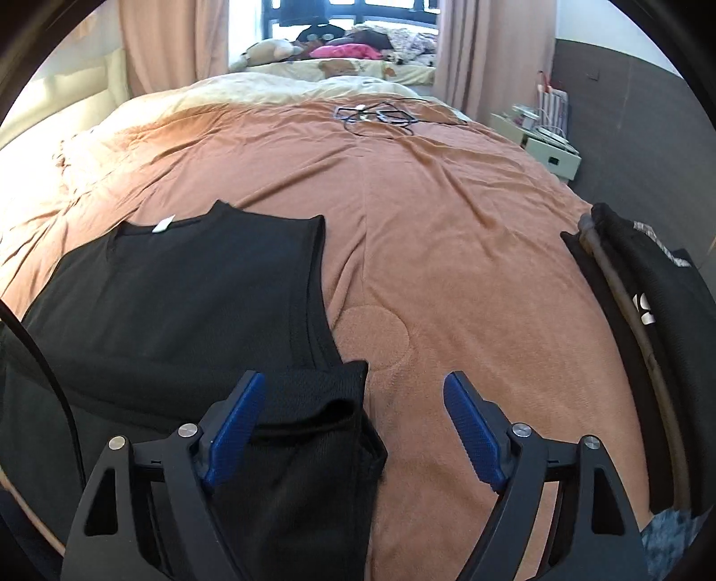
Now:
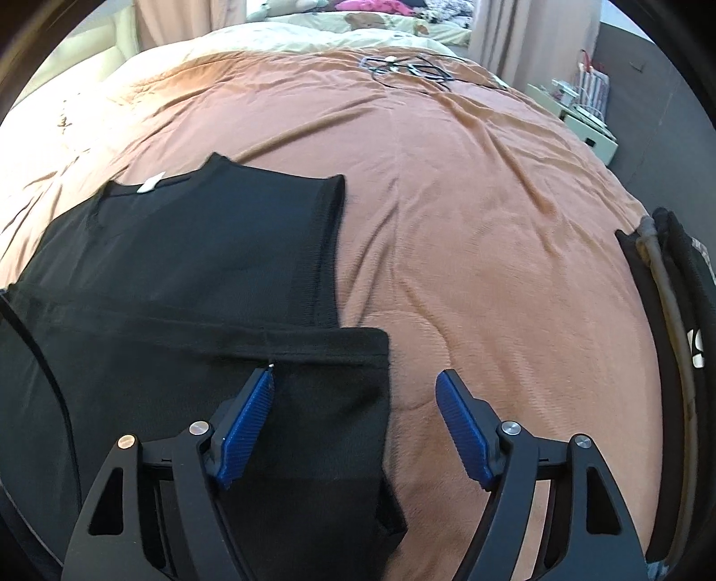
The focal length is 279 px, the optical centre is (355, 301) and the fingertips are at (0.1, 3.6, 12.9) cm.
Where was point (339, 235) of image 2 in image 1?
[322, 260]
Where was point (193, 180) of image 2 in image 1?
[202, 223]
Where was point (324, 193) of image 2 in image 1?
[309, 231]
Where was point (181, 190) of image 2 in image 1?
[192, 231]
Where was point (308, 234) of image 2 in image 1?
[298, 262]
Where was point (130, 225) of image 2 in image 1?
[150, 258]
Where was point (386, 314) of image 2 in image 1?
[359, 309]
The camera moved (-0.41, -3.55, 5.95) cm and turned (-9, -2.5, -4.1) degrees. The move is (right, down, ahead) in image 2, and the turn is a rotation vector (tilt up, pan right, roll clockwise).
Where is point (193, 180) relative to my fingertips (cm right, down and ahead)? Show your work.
In image 1: (202, 223)
Lens distortion: too large to triangulate
Depth ≈ 21.6 cm
Right of the camera ≈ -15.5 cm
Down from the camera ≈ -11.7 cm
Offset = (right, down, depth) − fingertips = (-15.5, -11.7, 21.6) − (0.1, 3.6, 12.9) = (-15.6, -15.3, 8.7) cm
Between the fingers? no
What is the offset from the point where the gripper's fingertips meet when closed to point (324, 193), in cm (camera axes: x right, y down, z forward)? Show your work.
In image 1: (309, 231)
Lens distortion: too large to triangulate
Depth ≈ 20.4 cm
Right of the camera ≈ -2.4 cm
Down from the camera ≈ -8.4 cm
Offset = (right, down, depth) − fingertips = (-2.4, -8.4, 20.4) − (0.1, 3.6, 12.9) = (-2.5, -12.0, 7.5) cm
Between the fingers? no
